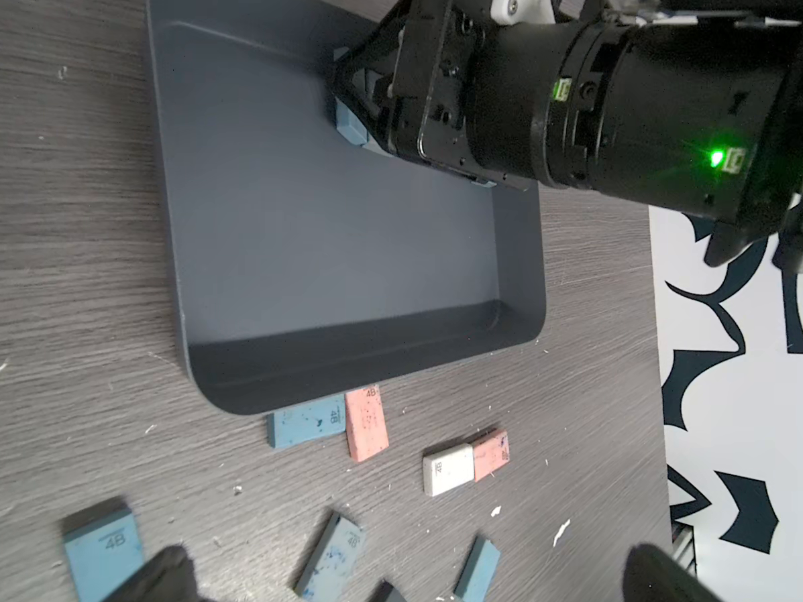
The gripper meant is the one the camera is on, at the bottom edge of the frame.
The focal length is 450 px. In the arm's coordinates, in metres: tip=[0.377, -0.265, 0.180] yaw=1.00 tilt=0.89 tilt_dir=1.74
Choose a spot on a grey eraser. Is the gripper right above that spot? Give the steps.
Grey eraser: pixel (333, 560)
Going straight down, the gripper lands at: (173, 458)
Error right in the picture ≈ 0.085 m
Error up in the picture ≈ -0.064 m
Picture right, in the arm's axes = (cos(yaw), sin(yaw)) = (cos(1.00), sin(1.00)) = (0.540, 0.841)
Picture up, in the arm's axes = (-sin(yaw), cos(yaw)) = (-0.841, 0.540)
Move = error right × picture right + error up × picture up = 0.085 × (0.540, 0.841) + (-0.064) × (-0.841, 0.540) = (0.100, 0.037) m
New position = tip + move = (0.377, -0.265) + (0.100, 0.037) = (0.477, -0.228) m
Length of the move = √(0.100² + 0.037²) = 0.107 m
Lined up (within 0.02 m)? 0.107 ≥ 0.02, so no
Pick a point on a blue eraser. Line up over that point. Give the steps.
Blue eraser: pixel (480, 565)
Going straight down, the gripper lands at: (173, 458)
Error right in the picture ≈ 0.225 m
Error up in the picture ≈ -0.106 m
Picture right, in the arm's axes = (cos(yaw), sin(yaw)) = (cos(1.00), sin(1.00)) = (0.540, 0.841)
Picture up, in the arm's axes = (-sin(yaw), cos(yaw)) = (-0.841, 0.540)
Move = error right × picture right + error up × picture up = 0.225 × (0.540, 0.841) + (-0.106) × (-0.841, 0.540) = (0.211, 0.132) m
New position = tip + move = (0.377, -0.265) + (0.211, 0.132) = (0.588, -0.133) m
Length of the move = √(0.211² + 0.132²) = 0.249 m
Lined up already (within 0.02 m)? 0.249 ≥ 0.02, so no
